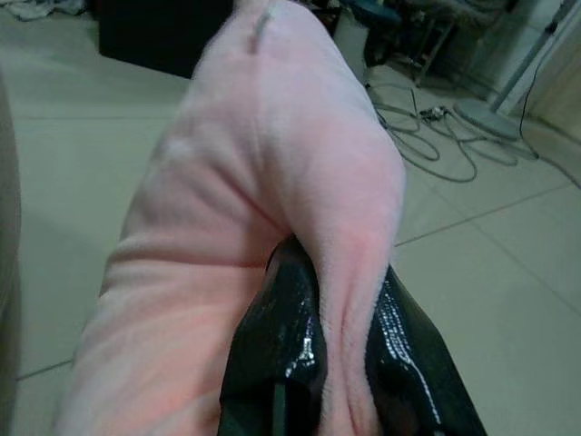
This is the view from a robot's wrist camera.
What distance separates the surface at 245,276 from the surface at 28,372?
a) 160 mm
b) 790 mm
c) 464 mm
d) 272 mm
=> c
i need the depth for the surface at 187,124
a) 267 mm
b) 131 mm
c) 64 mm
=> b
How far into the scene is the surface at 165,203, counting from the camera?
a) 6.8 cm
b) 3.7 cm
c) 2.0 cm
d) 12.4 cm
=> d
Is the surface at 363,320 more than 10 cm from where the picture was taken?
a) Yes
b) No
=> b
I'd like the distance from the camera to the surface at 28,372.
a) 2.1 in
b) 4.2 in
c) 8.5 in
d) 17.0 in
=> d
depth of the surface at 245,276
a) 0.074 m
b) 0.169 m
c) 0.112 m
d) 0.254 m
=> c
